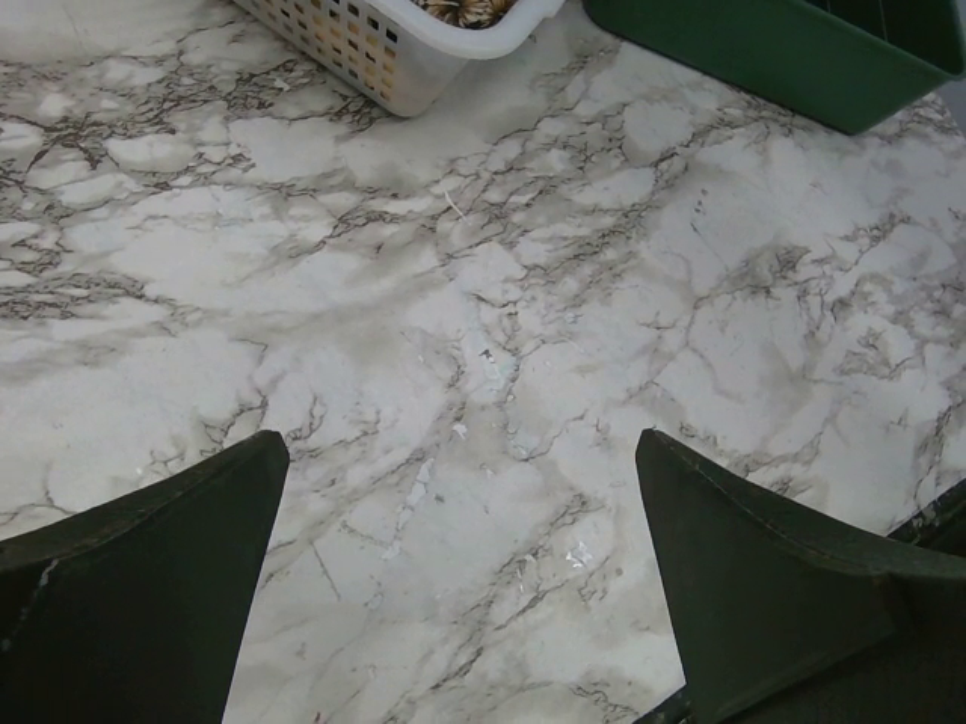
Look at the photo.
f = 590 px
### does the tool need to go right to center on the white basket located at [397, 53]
No

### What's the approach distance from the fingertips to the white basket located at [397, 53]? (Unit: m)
0.223

